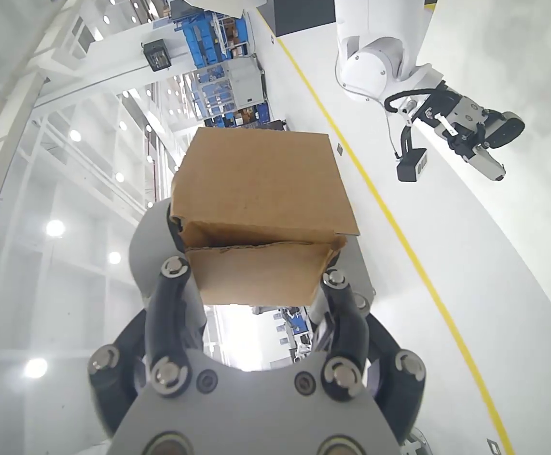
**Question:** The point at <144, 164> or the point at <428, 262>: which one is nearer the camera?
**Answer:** the point at <428, 262>

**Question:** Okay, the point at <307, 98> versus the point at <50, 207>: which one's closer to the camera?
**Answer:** the point at <307, 98>

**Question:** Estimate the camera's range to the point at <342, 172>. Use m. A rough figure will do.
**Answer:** 3.0 m

